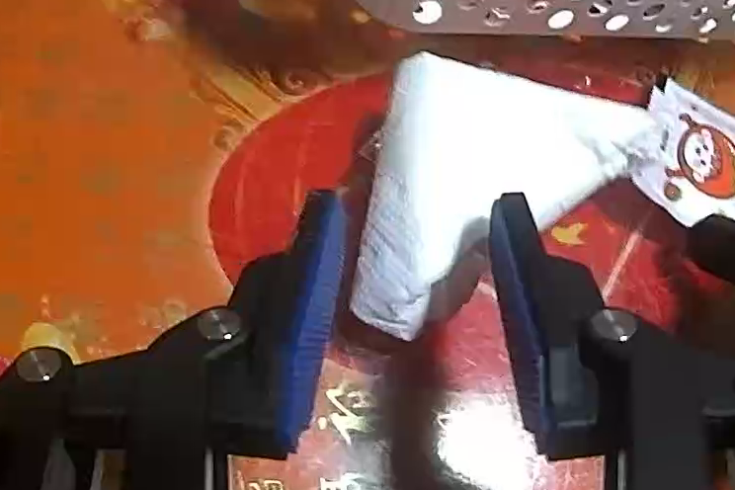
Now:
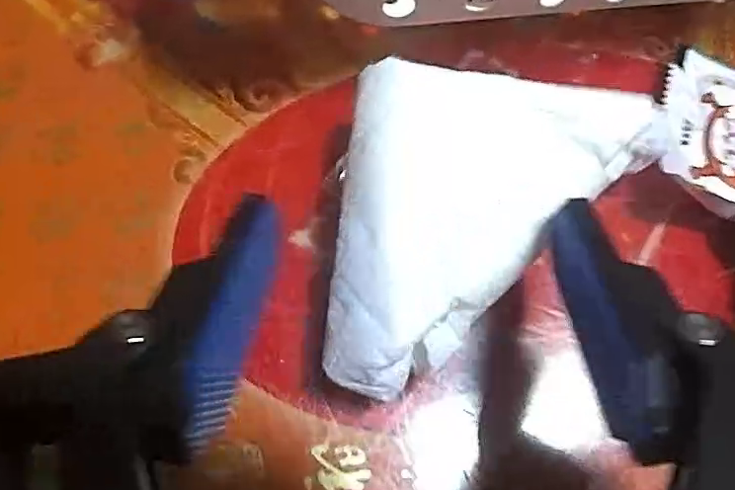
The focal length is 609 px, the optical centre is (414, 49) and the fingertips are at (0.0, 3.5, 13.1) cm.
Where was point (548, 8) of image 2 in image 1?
[554, 30]
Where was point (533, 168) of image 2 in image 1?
[542, 151]
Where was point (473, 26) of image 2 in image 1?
[488, 39]
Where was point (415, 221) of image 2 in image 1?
[442, 183]
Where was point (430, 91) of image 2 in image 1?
[461, 82]
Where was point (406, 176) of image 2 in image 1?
[437, 149]
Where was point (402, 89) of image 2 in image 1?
[436, 78]
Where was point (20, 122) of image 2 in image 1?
[67, 84]
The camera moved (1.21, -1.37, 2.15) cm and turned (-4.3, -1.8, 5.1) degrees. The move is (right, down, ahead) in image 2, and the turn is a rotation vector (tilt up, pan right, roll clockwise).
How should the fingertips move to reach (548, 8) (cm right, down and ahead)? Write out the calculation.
In image 1: (554, 30)
Lens distortion: small
With the camera's turn undone = (554, 30) rotated by (4.3, 1.8, -5.1) degrees = (571, -30)
Parallax in y = -30 − 8 = -38 px
Pixels from centre = -30 − 49 = -79 px
Depth = (focal length × move down − pixels from centre × move ahead) ÷ parallax = (609 × (-1.37) − (-79) × 2.15) ÷ (-38) = (-834.33 − (-169.85)) ÷ (-38) = -664.48 ÷ (-38) = 17.5 cm
Right of the camera = (x − centre x) × depth ÷ focal length = (548 − 414) × 17.5 ÷ 609 = 3.9 cm
Down from the camera = (y − centre y) × depth ÷ focal length = (8 − 49) × 17.5 ÷ 609 = -1.2 cm
Offset = (right, down, depth) − fingertips = (3.9, -1.2, 17.5) − (0.0, 3.5, 13.1) = (3.9, -4.7, 4.4) cm
Is that point where the fingertips would close? no
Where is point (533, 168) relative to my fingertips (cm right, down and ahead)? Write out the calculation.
In image 1: (542, 151)
Lens distortion: small
With the camera's turn undone = (542, 151) rotated by (4.3, 1.8, -5.1) degrees = (567, 93)
Parallax in y = 93 − 168 = -75 px
Pixels from centre = 93 − 49 = 44 px
Depth = (focal length × move down − pixels from centre × move ahead) ÷ parallax = (609 × (-1.37) − 44 × 2.15) ÷ (-75) = (-834.33 − 94.6) ÷ (-75) = -928.93 ÷ (-75) = 12.4 cm
Right of the camera = (x − centre x) × depth ÷ focal length = (533 − 414) × 12.4 ÷ 609 = 2.4 cm
Down from the camera = (y − centre y) × depth ÷ focal length = (168 − 49) × 12.4 ÷ 609 = 2.4 cm
Offset = (right, down, depth) − fingertips = (2.4, 2.4, 12.4) − (0.0, 3.5, 13.1) = (2.4, -1.1, -0.7) cm
Is that point where the fingertips would close? maybe
